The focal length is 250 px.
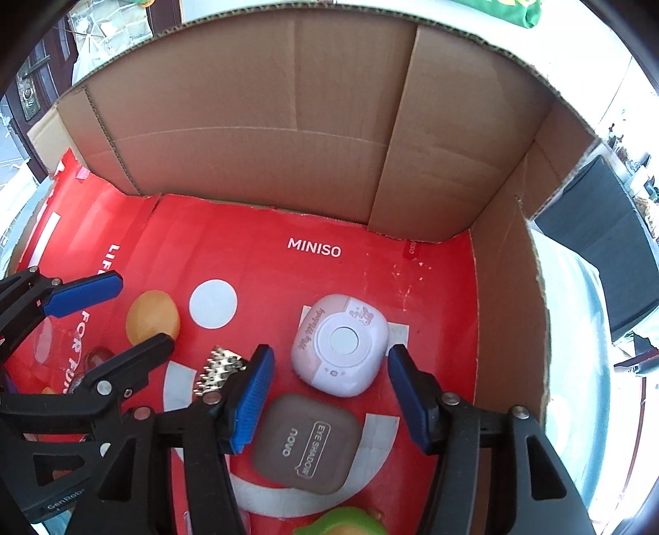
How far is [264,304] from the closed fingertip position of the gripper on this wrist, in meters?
0.050

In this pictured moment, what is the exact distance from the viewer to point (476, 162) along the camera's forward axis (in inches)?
3.93

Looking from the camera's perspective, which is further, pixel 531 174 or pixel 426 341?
pixel 426 341

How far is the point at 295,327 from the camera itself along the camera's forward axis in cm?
14.3

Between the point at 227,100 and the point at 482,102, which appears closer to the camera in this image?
the point at 482,102

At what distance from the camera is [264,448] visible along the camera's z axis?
9.8cm

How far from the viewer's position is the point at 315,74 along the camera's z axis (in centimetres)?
8.1

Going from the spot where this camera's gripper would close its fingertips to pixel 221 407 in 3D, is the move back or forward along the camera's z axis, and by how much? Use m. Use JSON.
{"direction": "back", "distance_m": 0.057}

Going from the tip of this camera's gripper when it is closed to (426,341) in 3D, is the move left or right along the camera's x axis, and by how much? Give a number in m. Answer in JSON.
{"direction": "right", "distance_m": 0.056}

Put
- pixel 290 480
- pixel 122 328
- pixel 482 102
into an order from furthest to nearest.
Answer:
pixel 122 328 > pixel 290 480 > pixel 482 102

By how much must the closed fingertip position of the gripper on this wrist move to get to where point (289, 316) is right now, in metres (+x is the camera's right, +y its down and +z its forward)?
(-0.025, -0.019, 0.016)

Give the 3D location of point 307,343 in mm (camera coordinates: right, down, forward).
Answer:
(-11, 28, 117)

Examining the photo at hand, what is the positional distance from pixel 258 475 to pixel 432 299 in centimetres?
14.7

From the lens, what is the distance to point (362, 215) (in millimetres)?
160

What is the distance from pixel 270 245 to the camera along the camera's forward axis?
0.161 meters

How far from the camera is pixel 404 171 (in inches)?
4.71

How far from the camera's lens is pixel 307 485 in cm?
9.2

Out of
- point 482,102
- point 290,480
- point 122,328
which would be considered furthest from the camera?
point 122,328

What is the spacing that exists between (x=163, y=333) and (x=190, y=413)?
0.174 ft

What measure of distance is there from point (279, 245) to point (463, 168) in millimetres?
120

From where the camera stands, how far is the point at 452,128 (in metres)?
0.089

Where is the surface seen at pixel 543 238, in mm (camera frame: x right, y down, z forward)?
(99, -22, 85)

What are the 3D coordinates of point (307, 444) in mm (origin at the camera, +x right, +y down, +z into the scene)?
(-11, 73, 99)

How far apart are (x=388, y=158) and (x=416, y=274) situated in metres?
0.078

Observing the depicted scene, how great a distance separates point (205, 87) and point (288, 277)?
0.124 metres

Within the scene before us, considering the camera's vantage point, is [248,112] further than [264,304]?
No

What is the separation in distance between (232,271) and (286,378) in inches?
2.93
